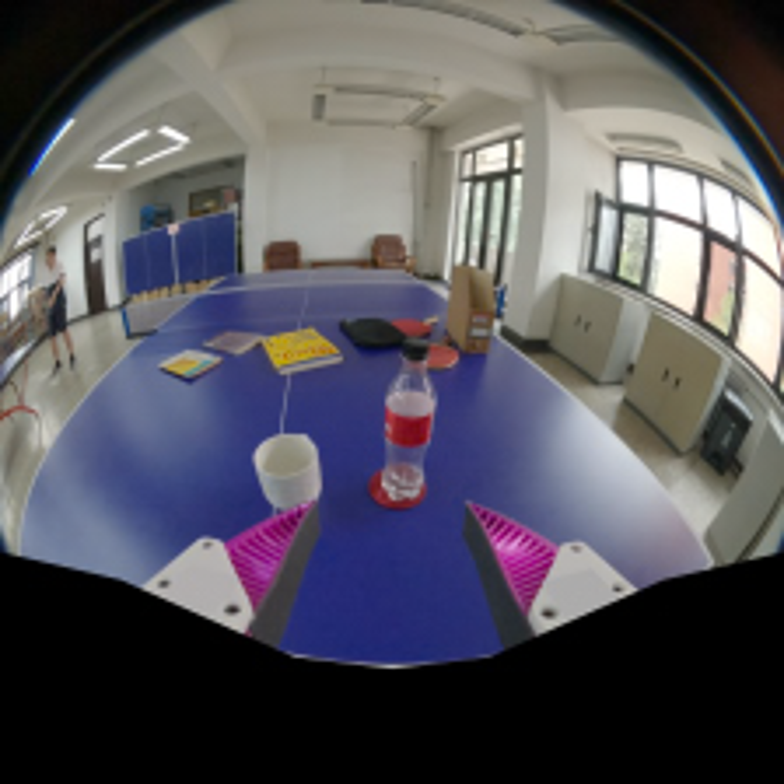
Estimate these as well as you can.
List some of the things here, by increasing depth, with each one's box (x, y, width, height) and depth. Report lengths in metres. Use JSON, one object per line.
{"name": "clear plastic bottle", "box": [382, 340, 56, 160], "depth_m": 0.355}
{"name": "white cup", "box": [252, 434, 70, 77], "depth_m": 0.427}
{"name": "red round coaster", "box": [368, 469, 59, 42], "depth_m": 0.453}
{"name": "small colorful book", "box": [158, 350, 62, 28], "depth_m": 0.776}
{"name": "yellow book", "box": [259, 329, 84, 45], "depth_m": 0.890}
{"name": "cardboard box", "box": [448, 266, 49, 88], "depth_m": 0.909}
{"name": "red table tennis paddle", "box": [427, 343, 31, 28], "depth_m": 0.914}
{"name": "small colorful book", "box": [203, 332, 59, 22], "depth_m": 0.946}
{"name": "black pouch", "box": [340, 318, 66, 28], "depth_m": 1.028}
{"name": "red table tennis paddle", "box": [392, 315, 46, 21], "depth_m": 1.096}
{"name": "beige metal cabinet", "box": [550, 273, 94, 109], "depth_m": 2.521}
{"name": "brown leather armchair", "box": [266, 242, 35, 31], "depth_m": 5.205}
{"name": "brown leather armchair", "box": [371, 234, 42, 39], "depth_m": 5.748}

